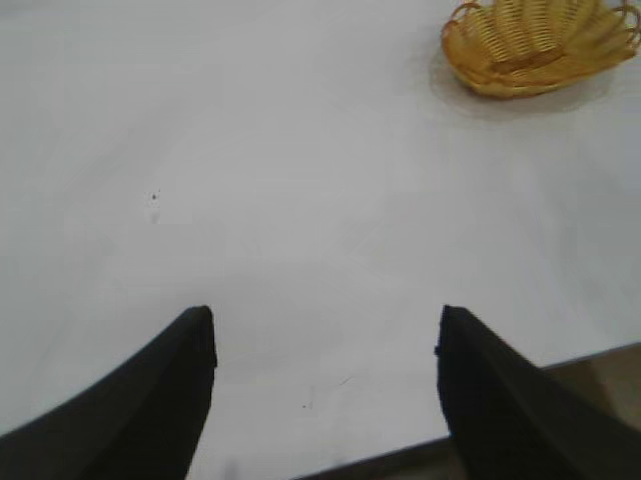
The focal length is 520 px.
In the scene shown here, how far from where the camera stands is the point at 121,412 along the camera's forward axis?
0.253 ft

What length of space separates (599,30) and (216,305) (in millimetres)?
398

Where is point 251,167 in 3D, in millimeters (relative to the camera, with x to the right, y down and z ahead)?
(-64, -50, 440)

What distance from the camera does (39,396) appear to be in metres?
0.350

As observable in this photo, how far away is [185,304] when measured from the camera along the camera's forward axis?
1.242 ft

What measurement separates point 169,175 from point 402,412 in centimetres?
26.7

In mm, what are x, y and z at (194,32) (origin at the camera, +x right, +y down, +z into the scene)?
(-135, -199, 532)

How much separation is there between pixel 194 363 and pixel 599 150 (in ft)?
1.357

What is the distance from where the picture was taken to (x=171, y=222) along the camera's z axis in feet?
1.364

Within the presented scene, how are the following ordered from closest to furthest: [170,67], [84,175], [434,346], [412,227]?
[434,346], [412,227], [84,175], [170,67]

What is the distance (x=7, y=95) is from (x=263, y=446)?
1.342 ft

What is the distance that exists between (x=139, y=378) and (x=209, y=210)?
340 millimetres

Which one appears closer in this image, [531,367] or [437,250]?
[531,367]

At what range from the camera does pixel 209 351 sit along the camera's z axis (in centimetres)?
11.9

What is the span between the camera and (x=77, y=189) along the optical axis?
0.437 meters

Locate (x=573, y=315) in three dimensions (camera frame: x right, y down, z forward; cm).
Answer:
(16.8, 6.1, 35.4)

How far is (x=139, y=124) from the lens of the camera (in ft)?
1.546

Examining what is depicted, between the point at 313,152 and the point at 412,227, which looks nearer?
the point at 412,227

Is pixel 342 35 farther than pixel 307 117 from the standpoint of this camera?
Yes

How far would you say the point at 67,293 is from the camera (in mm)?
388

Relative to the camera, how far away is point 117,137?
0.464 metres

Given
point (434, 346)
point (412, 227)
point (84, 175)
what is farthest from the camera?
point (84, 175)

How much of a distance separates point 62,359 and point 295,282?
170 mm
